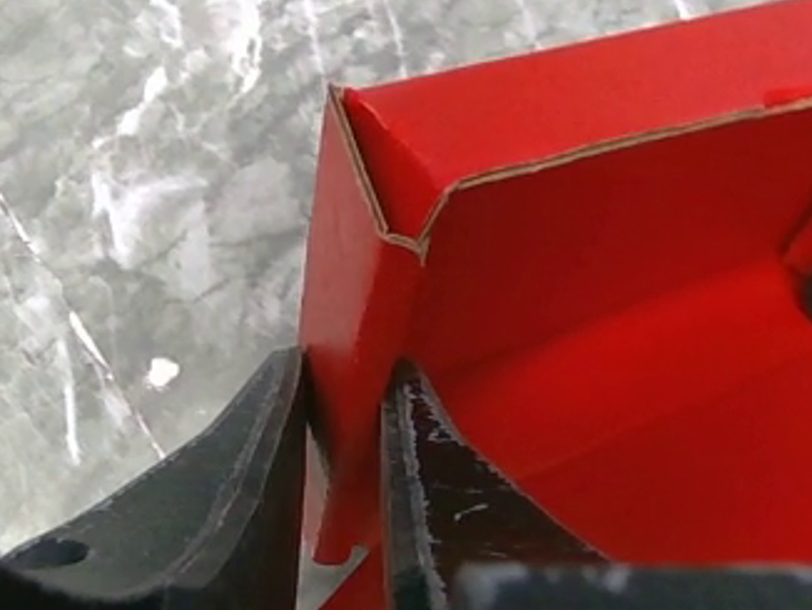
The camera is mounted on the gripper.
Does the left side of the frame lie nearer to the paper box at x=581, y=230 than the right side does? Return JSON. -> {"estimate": "no"}
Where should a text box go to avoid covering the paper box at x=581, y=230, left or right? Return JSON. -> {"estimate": "left"}
